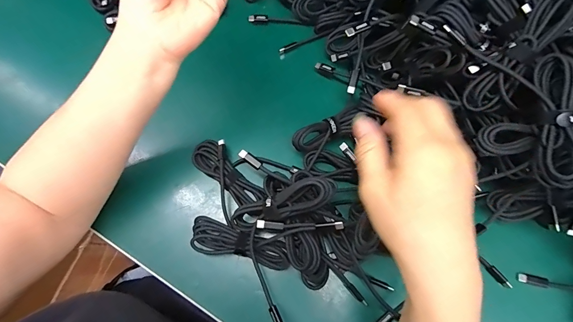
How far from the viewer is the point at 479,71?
300 mm

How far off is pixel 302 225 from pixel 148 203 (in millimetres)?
226

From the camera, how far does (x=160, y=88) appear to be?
0.27 meters

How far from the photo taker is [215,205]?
1.387 feet

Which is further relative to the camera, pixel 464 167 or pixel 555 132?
pixel 555 132

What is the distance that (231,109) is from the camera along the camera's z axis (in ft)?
1.47

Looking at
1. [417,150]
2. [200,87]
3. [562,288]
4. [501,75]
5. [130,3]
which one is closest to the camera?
[417,150]

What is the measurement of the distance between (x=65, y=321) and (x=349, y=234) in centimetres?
24.8

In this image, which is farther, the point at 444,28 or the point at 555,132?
the point at 444,28

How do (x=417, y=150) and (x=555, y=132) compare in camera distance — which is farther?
(x=555, y=132)

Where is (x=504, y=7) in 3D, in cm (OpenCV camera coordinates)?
(20.5, -14.4, 29.4)

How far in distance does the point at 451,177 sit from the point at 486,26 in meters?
0.23

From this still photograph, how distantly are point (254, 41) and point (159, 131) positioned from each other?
181mm

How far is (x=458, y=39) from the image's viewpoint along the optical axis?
28.6 centimetres

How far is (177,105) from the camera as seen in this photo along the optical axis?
0.44 m

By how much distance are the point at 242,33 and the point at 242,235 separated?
0.895 ft

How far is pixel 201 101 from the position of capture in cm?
44.2

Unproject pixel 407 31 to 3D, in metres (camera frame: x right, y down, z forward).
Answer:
(0.133, -0.143, 0.346)

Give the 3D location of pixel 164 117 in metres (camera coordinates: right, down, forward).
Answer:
(-0.170, -0.060, 0.436)

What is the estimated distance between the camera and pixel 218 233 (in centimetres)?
33.5

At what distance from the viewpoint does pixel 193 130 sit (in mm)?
442

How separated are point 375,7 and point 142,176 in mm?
361

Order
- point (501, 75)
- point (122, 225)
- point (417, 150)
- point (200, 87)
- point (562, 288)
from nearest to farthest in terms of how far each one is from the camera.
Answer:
point (417, 150), point (501, 75), point (562, 288), point (122, 225), point (200, 87)
